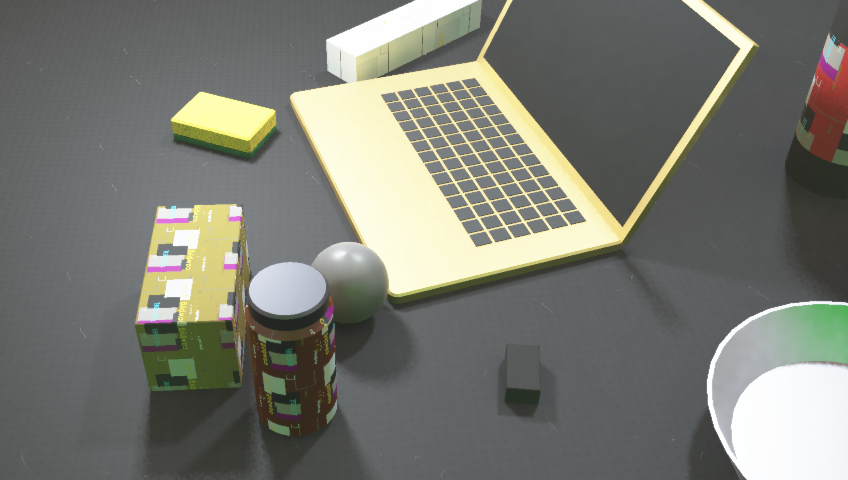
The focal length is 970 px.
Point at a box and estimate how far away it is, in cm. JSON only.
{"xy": [400, 37], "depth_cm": 109.1}
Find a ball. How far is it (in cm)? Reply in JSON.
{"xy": [353, 280], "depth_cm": 75.9}
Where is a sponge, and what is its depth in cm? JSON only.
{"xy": [224, 124], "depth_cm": 97.3}
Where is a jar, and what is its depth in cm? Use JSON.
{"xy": [292, 348], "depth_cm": 64.7}
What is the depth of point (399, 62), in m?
1.11
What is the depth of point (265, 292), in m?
0.65
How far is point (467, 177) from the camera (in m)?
0.94
